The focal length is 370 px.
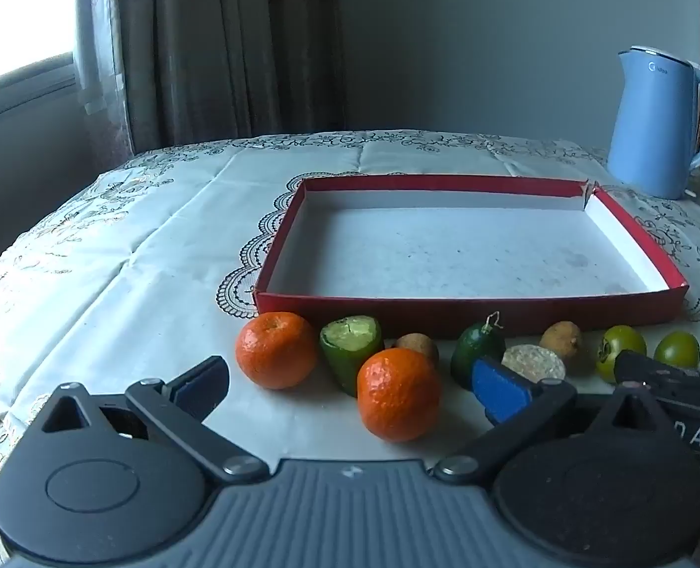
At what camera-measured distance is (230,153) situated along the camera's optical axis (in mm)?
549

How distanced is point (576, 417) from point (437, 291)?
173mm

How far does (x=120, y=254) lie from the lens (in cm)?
32.0

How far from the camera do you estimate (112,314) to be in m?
0.247

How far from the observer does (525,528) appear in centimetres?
4.2

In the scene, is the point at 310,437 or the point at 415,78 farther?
the point at 415,78

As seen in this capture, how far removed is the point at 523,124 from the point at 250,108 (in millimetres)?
840

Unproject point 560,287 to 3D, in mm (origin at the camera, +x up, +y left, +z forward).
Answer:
(-4, -160, 250)

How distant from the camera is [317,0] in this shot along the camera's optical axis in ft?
3.297

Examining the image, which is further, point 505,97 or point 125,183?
point 505,97

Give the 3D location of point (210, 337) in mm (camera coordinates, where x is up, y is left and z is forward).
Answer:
(-35, 90, 228)

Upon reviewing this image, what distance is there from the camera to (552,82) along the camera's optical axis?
900mm

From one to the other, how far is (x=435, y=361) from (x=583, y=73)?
1151 mm

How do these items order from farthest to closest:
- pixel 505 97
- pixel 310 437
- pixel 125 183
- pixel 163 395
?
1. pixel 505 97
2. pixel 125 183
3. pixel 310 437
4. pixel 163 395

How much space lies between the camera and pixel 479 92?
1.028m

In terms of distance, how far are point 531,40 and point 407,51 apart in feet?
1.371

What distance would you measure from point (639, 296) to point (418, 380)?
16.7 cm

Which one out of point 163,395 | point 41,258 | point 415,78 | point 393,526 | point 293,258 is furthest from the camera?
point 415,78

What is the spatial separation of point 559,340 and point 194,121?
851 millimetres

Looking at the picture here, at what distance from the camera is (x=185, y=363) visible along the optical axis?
0.209m

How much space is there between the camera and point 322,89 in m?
1.191

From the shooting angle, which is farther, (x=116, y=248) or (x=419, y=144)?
(x=419, y=144)

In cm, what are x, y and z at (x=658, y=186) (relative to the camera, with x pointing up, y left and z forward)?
(14.2, -46.8, 40.1)
